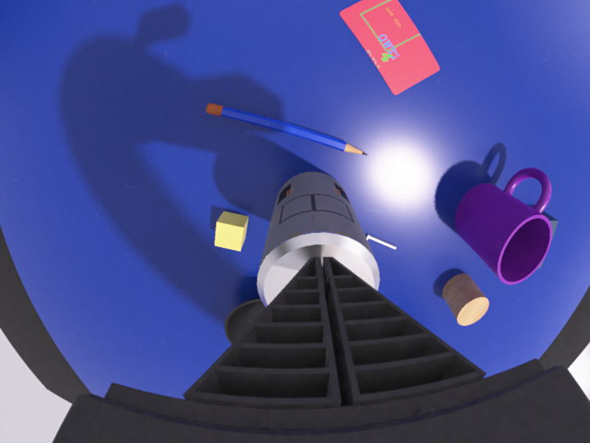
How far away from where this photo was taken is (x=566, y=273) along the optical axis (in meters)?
0.282

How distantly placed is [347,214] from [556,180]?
0.310 meters

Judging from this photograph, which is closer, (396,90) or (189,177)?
(396,90)

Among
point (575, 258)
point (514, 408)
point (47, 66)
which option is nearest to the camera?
point (514, 408)

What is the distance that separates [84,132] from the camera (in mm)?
215

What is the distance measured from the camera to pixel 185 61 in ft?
0.626

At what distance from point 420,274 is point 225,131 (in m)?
0.252

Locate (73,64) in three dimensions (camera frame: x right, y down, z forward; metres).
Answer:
(-0.237, -0.168, 0.181)

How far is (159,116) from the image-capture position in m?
0.212

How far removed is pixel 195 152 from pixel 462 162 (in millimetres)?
254

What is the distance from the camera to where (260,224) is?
10.06 inches

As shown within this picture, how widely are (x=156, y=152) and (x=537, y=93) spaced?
1.329 feet

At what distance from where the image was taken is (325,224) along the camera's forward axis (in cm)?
13.3

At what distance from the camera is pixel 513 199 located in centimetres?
18.6

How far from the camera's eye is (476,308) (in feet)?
0.795

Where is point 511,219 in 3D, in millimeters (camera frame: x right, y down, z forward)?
(177, -2, 169)

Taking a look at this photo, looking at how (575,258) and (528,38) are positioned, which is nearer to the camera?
(528,38)

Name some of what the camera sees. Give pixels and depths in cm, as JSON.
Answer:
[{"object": "mug", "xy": [498, 221], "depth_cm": 18.1}, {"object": "pencil", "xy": [282, 127], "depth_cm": 20.9}, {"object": "block", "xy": [231, 230], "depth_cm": 23.1}, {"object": "hex key", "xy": [380, 241], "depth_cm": 25.7}, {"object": "cylinder", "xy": [465, 299], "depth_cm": 24.5}, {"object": "can", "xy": [312, 233], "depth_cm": 12.5}]
